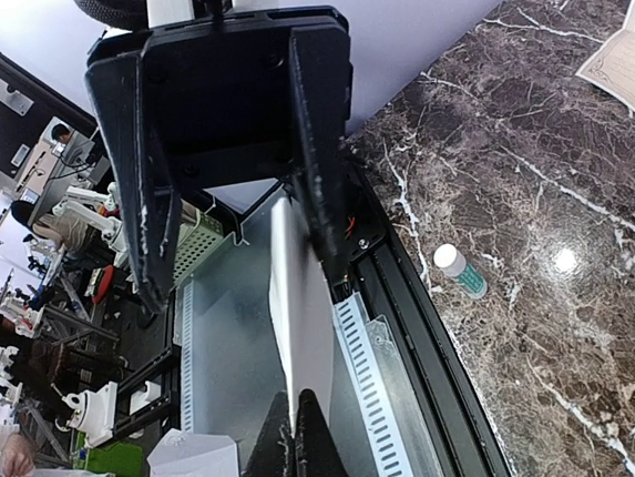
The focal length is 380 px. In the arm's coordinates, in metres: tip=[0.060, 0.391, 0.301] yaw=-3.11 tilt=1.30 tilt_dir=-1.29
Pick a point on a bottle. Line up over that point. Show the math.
Bottle: pixel (450, 261)
Spot straight below the gripper: (520, 440)
Gap right in the image ≈ -0.002 m
Gap up in the image ≈ 0.156 m
Image right, in the arm's axes = (cos(yaw), sin(yaw)) = (cos(-3.11), sin(-3.11)) = (-1.000, -0.032)
Image up, in the arm's axes = (-sin(yaw), cos(yaw)) = (0.032, -1.000)
Move = gap right * image right + gap up * image up = -0.002 * (-1.000, -0.032) + 0.156 * (0.032, -1.000) = (0.007, -0.156) m
Target = tip + move = (0.060, 0.391) + (0.007, -0.156) = (0.067, 0.235) m
Length of the move = sqrt(0.007^2 + (-0.156)^2) = 0.156 m
Already lined up (within 0.02 m)? 0.156 >= 0.02, so no
